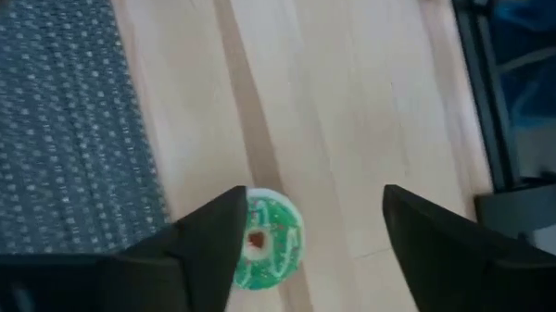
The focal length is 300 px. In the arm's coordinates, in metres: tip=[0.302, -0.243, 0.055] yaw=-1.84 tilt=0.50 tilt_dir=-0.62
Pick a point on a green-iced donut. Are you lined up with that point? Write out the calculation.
Green-iced donut: at (271, 250)
Where the gripper would land: (289, 195)
Offset right in the image ≈ -0.012 m
Offset up in the image ≈ -0.026 m
Image right, in the arm's axes = (cos(yaw), sin(yaw)) = (cos(-1.84), sin(-1.84)) = (-0.266, -0.964)
Image up, in the arm's axes = (-sin(yaw), cos(yaw)) = (0.964, -0.266)
Move = offset right * image right + offset up * image up = -0.012 * (-0.266, -0.964) + (-0.026) * (0.964, -0.266) = (-0.022, 0.018) m
Target = tip + move = (0.302, -0.243) + (-0.022, 0.018) = (0.280, -0.225) m
Distance to move = sqrt((-0.022)^2 + 0.018^2) = 0.028 m
Lined up (within 0.02 m)? 0.028 >= 0.02, so no
